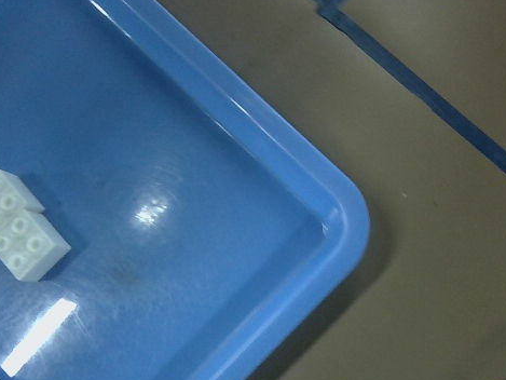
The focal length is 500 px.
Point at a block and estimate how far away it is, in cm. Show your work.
Pixel: (30, 245)
Opposite edges: (6, 223), (49, 266)
Size in the image = √((49 - 6)² + (266 - 223)²) = 61 px
Actual size ≈ 3.7 cm
Depth = focal length × actual size / size in the image = 500 × 3.7 / 61 = 30.3 cm
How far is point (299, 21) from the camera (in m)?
0.321
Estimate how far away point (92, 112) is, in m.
0.332
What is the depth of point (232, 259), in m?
0.312
